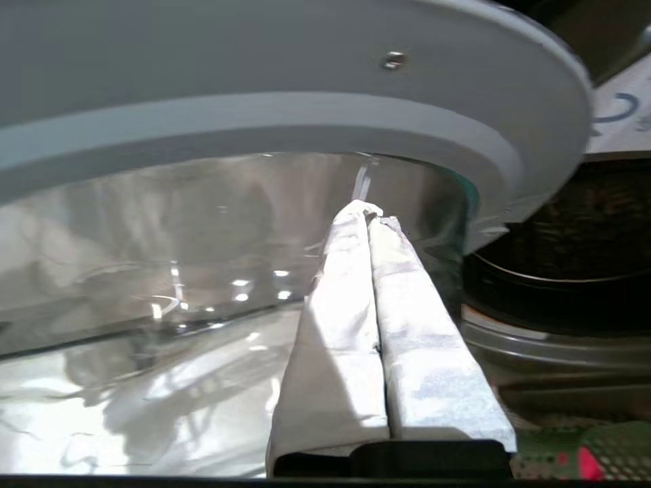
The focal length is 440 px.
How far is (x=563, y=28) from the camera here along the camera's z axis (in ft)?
1.00

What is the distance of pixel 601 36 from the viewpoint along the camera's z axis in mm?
290

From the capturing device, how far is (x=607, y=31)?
0.29 m

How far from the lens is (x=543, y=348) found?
32.53 inches

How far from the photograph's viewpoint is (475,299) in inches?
29.41

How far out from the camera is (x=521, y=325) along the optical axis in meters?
0.77

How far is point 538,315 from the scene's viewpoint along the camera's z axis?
76.7 cm
